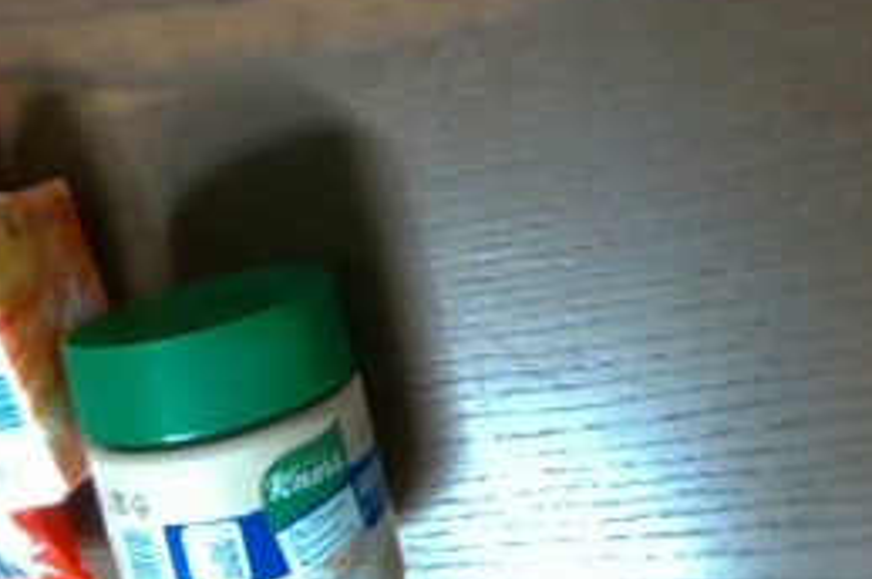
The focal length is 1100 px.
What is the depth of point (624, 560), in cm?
28.0
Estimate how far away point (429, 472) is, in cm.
29.0
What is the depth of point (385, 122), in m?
0.274
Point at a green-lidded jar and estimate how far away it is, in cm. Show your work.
Pixel: (213, 375)
Endpoints: (105, 517), (375, 445)
Apparent span = sqrt((375 - 105)^2 + (517 - 445)^2) = 279 px
Physical span: about 6.2 cm
Depth = focal length * physical span / apparent span = 1100 * 6.2 / 279 = 24.4 cm
